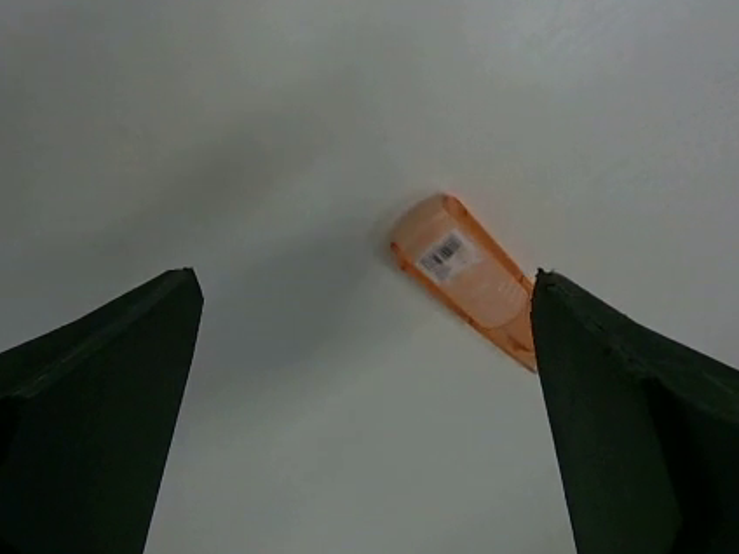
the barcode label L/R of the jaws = right
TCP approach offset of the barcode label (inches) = 1.6
